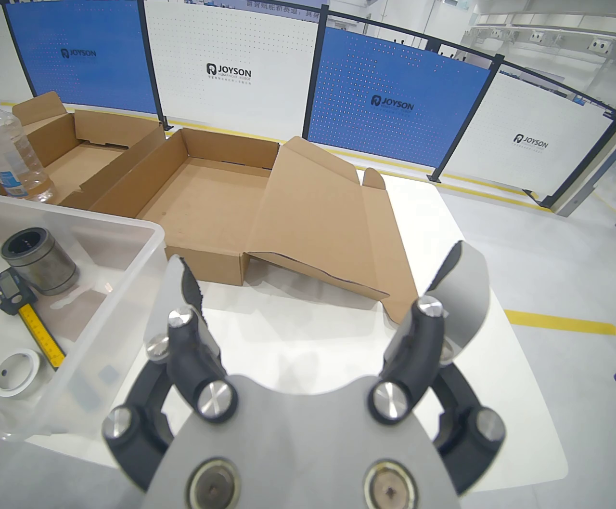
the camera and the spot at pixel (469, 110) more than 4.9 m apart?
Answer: no
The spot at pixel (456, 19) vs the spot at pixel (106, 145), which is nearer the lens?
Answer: the spot at pixel (106, 145)
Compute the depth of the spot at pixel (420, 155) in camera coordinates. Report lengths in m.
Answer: approximately 2.39 m
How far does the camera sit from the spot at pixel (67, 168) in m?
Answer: approximately 0.43 m
